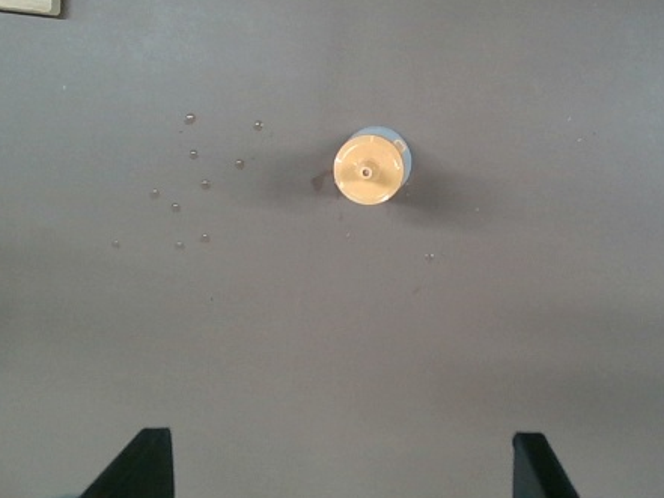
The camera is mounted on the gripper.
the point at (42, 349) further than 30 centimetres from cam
yes

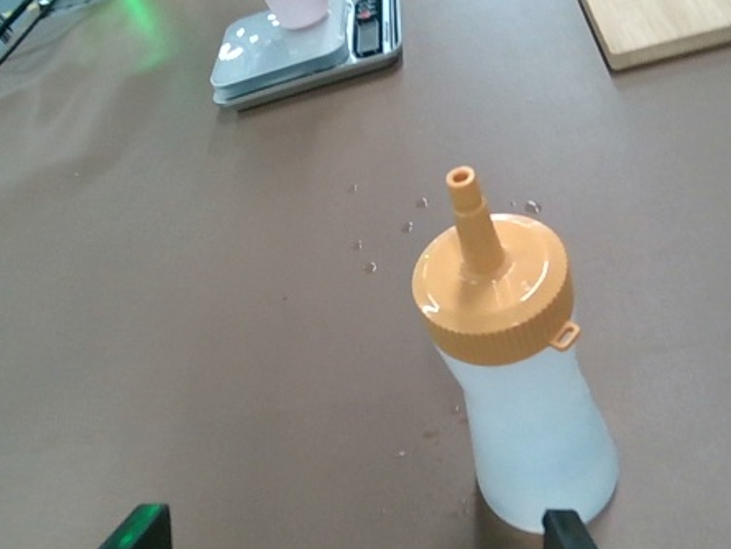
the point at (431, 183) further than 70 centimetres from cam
no

